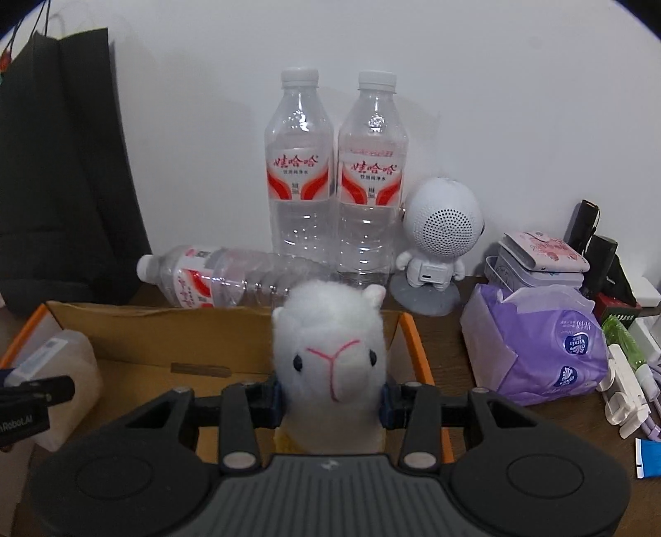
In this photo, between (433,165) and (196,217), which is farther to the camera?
(196,217)

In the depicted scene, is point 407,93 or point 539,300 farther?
point 407,93

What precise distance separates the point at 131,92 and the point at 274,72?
0.543 ft

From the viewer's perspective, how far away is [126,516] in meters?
0.03

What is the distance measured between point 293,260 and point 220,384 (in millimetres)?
128

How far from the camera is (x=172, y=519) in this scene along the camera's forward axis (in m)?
0.04

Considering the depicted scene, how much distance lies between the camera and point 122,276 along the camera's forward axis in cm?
29.9

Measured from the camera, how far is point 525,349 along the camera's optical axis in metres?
0.20

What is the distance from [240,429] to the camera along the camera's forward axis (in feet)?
0.22

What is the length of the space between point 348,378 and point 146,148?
13.31 inches

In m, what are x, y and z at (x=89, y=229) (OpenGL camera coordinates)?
(-0.241, 0.068, -0.233)

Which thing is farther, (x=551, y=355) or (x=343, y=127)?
(x=343, y=127)

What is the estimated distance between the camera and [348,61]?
0.23 meters

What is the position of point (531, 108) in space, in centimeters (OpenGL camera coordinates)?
(22.1, 20.8, -23.4)

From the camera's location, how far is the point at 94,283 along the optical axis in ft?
0.81

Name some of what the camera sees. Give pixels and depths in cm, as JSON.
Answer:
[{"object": "purple tissue pack", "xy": [537, 346], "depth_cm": 20.1}, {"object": "white robot speaker", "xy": [439, 231], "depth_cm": 26.3}]

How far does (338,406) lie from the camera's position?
0.339ft
